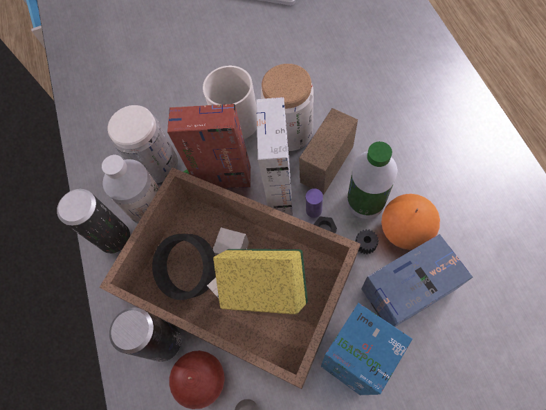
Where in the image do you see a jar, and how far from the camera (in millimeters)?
(142,140), 641 millimeters

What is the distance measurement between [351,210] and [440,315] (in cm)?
19.9

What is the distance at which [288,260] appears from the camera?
0.529 meters

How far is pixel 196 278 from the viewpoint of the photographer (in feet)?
2.228

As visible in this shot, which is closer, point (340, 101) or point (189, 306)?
point (189, 306)

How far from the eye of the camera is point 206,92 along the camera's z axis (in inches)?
28.02

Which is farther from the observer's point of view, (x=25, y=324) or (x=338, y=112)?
(x=25, y=324)

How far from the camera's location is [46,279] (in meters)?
1.087

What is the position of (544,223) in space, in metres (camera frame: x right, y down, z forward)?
(0.411, 0.028, 0.675)

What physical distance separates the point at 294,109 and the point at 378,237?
0.232 m

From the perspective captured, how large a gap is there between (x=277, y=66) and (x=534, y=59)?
157.5 centimetres

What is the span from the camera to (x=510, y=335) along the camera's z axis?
617 mm

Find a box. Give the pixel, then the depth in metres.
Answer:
(365, 352), 0.442 metres

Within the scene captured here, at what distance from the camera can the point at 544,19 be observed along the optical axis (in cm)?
186.0

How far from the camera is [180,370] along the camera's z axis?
1.874 ft

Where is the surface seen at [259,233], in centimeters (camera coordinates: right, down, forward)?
(-2.1, 4.5, 70.0)

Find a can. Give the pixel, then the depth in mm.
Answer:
(93, 220), 601 mm

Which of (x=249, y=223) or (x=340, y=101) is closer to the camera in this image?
(x=249, y=223)

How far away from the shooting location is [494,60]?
1.797m

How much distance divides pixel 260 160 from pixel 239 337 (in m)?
0.265
